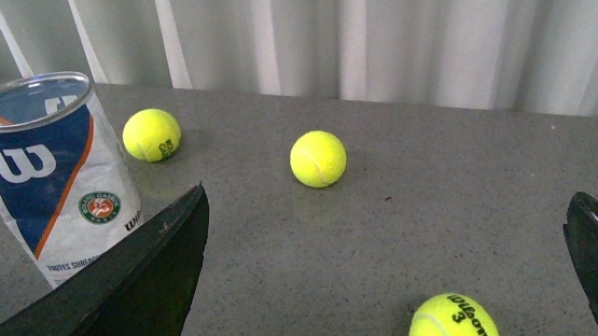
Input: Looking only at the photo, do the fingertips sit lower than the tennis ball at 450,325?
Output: no
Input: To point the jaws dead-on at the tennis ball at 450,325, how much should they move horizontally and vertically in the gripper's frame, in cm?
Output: right by 6.7, then down by 21.9
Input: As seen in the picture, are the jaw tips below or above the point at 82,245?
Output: above
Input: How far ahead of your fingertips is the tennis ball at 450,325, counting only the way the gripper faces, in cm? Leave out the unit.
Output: 10.9
